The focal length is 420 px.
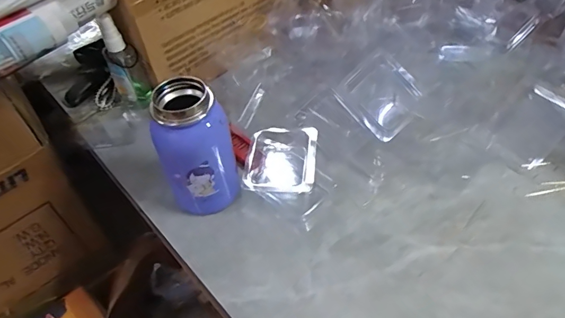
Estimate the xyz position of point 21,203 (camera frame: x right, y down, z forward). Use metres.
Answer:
(-0.368, 0.063, 0.599)

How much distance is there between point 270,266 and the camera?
421 millimetres

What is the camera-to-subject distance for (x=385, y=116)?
527 millimetres

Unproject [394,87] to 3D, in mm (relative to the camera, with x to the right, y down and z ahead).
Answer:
(139, -89, 525)

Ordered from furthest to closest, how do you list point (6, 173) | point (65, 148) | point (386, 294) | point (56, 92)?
point (65, 148) → point (56, 92) → point (6, 173) → point (386, 294)

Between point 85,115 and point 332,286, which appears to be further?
point 85,115

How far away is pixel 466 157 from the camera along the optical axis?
497 millimetres

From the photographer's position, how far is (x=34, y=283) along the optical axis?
0.69m

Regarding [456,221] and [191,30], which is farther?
[191,30]

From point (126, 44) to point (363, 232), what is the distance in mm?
376

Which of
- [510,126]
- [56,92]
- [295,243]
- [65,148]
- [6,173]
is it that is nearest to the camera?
[295,243]

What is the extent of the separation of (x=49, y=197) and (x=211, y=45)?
32.5 cm

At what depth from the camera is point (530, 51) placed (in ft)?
2.05

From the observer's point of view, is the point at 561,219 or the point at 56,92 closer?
the point at 561,219

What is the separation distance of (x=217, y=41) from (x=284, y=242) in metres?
0.33

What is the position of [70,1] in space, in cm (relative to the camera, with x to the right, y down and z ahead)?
(-23.7, -17.6, 47.3)

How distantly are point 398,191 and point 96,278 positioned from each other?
23.55 inches

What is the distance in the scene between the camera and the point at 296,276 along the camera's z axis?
0.41 m

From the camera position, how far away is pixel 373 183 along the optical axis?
1.569 ft

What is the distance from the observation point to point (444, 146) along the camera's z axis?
0.51m

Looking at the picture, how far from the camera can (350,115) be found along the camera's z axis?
52.9cm

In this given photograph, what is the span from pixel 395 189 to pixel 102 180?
2.688 feet

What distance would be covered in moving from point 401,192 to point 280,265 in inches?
6.24
